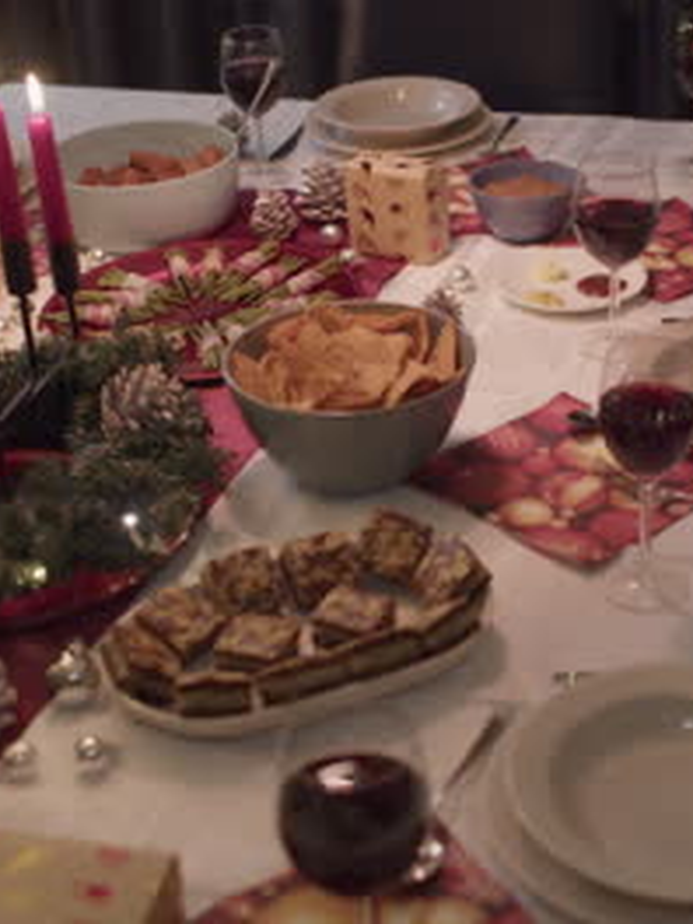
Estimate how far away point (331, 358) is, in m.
1.255
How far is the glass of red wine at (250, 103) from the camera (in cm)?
183.8
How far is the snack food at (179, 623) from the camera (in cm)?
102.1
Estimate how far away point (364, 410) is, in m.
1.204
